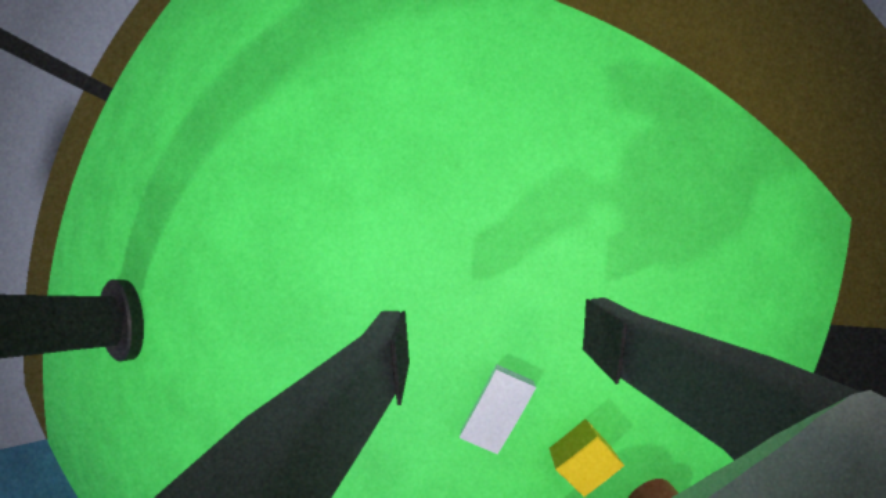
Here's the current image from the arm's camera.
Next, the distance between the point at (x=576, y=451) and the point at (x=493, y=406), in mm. Approx. 57mm
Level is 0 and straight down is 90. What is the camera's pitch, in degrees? Approx. 80 degrees
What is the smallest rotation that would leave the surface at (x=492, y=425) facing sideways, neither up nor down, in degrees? Approx. 90 degrees
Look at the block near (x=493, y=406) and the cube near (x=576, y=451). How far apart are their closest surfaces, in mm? Approx. 32mm
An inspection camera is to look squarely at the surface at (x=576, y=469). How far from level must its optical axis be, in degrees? Approx. 90 degrees
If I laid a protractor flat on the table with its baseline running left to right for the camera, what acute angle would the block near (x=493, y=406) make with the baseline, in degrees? Approx. 65 degrees
